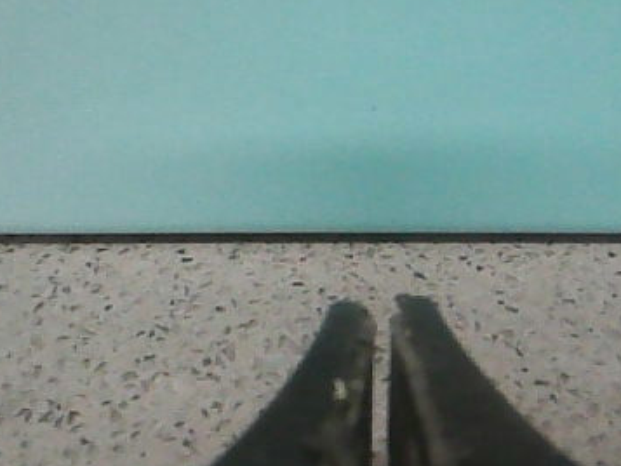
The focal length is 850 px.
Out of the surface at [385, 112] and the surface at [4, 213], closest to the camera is the surface at [385, 112].
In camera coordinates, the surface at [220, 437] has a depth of 16.7 cm.
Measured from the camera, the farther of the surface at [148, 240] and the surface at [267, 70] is the surface at [148, 240].
